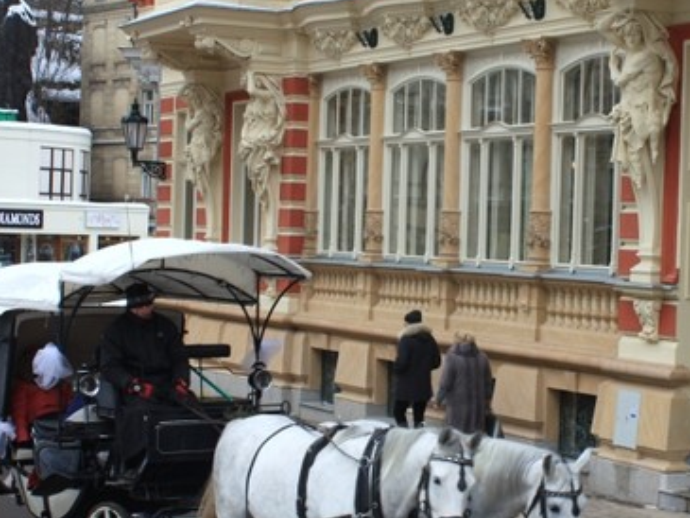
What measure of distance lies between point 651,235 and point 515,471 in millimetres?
8072

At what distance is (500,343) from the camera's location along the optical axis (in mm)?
17666

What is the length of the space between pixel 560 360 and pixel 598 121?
8.93 feet

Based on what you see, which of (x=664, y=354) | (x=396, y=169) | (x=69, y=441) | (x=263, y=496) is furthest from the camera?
(x=396, y=169)

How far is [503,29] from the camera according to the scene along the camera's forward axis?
1838cm

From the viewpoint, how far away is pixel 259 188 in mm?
23526

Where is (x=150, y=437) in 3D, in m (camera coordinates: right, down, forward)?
(-1.32, 1.22, 10.28)

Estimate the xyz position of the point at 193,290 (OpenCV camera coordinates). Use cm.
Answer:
(-123, 26, 1234)

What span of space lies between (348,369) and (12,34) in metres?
65.0

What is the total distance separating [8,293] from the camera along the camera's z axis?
11612 mm

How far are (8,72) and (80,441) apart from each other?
74021 mm

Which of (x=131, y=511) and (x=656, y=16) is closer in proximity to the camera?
(x=131, y=511)

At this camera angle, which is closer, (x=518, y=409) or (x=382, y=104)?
(x=518, y=409)

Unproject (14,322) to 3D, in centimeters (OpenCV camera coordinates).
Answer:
(-266, 51, 1232)

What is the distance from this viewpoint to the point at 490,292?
60.2 feet

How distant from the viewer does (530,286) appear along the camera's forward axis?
57.4 feet

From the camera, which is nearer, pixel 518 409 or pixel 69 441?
pixel 69 441

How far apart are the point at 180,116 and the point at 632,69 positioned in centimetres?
1361

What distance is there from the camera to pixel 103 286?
11.3 metres

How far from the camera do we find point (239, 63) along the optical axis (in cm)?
2348

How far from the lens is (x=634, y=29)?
15074 millimetres

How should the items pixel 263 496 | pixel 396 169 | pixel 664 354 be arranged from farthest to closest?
pixel 396 169, pixel 664 354, pixel 263 496

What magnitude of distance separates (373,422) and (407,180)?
11.9 m
